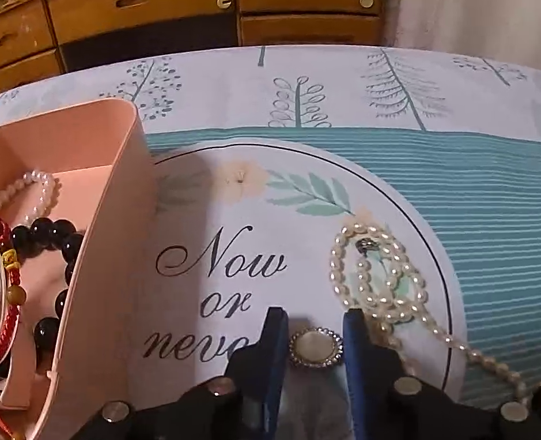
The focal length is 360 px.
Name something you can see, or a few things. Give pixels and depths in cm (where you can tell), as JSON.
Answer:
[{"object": "long pearl necklace", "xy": [377, 275]}, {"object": "round pearl brooch", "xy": [316, 348], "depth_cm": 12.4}, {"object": "pink box", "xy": [128, 229], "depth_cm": 14.1}]

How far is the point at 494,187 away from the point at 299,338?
0.460 feet

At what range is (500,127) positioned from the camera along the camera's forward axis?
8.34 inches

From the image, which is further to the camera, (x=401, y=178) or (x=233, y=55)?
(x=233, y=55)

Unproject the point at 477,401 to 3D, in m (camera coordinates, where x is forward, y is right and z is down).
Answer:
(0.103, 0.075, 0.069)

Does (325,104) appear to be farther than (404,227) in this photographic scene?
Yes

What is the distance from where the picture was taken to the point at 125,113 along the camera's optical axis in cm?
17.0

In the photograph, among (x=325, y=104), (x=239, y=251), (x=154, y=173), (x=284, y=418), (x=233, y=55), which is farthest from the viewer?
(x=233, y=55)

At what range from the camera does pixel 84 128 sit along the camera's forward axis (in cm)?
18.1

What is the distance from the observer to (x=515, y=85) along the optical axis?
0.847ft

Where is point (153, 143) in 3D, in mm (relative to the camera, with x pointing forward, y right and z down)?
(215, -76, -48)

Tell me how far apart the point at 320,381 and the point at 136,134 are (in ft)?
0.42

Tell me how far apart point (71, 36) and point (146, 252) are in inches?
35.44

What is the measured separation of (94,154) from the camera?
0.19 meters

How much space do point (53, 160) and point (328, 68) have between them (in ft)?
0.72

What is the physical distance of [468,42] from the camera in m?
0.43

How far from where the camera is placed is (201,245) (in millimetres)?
161

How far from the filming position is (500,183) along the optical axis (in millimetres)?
174
